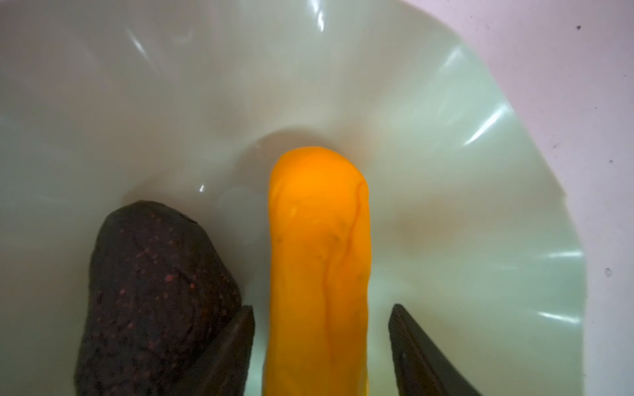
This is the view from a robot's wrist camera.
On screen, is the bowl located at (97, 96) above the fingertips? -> yes
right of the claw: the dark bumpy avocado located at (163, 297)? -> no
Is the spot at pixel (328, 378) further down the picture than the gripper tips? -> yes
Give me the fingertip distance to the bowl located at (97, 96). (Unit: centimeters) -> 10.9 centimeters
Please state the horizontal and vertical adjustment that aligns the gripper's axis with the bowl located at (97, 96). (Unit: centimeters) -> 7.0 centimeters to the left; 8.2 centimeters up
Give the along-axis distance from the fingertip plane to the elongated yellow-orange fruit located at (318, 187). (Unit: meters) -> 0.012 meters
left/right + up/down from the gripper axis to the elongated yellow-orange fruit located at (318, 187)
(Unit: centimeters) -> 0.1 centimeters to the right; 5.4 centimeters up
